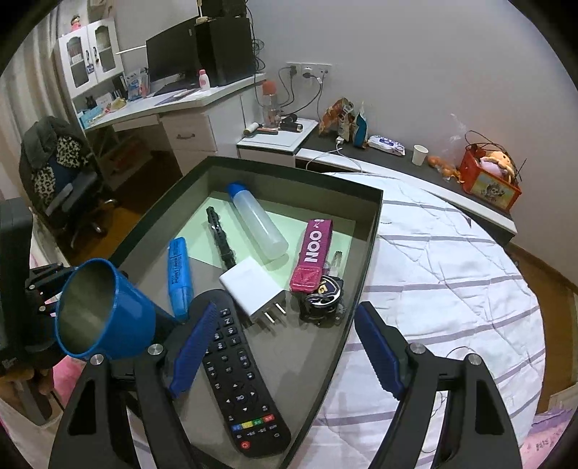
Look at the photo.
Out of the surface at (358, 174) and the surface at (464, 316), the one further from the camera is the surface at (358, 174).
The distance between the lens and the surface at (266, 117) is 104.2 centimeters.
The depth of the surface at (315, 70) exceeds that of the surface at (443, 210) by 60.7 centimeters.
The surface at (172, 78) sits 109.3 centimeters from the camera.
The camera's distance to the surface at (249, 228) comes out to 25.5 centimeters.
